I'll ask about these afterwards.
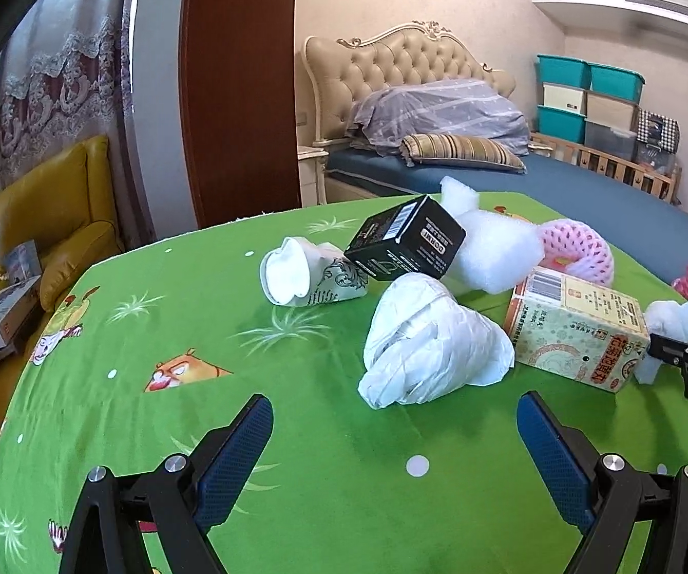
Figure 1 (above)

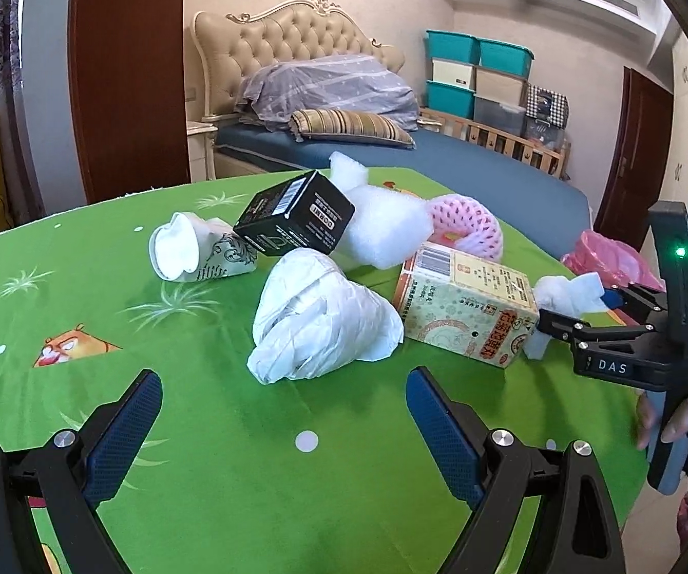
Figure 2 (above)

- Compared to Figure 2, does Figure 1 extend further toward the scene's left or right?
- Left
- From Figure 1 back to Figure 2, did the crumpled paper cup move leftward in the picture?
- Yes
